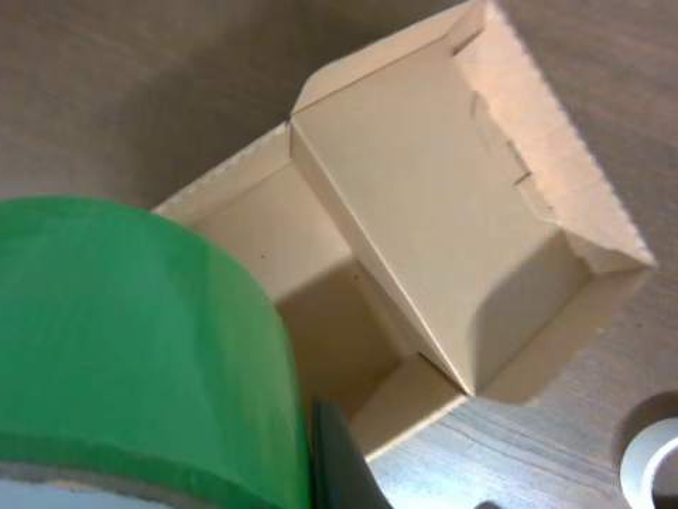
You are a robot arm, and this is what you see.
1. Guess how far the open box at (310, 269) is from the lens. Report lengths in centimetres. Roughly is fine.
approx. 36 centimetres
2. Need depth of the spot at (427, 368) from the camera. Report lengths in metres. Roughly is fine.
approx. 0.33 metres
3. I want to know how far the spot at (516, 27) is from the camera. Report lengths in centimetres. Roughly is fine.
approx. 37 centimetres
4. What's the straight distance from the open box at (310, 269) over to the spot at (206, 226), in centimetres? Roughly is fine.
approx. 9 centimetres
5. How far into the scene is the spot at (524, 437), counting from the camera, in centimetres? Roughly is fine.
approx. 38 centimetres
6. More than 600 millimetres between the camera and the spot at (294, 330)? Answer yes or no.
no
